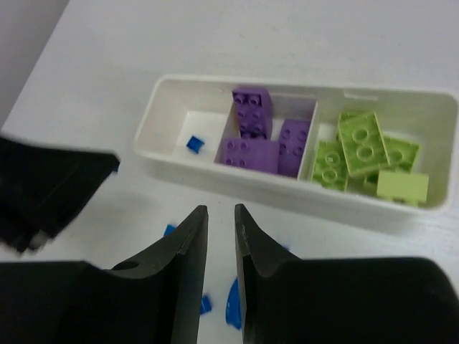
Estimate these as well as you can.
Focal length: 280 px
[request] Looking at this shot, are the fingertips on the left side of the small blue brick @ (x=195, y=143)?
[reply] no
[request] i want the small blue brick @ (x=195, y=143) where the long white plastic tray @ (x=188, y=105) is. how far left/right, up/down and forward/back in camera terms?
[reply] left 1.0 cm, up 4.9 cm and forward 1.9 cm
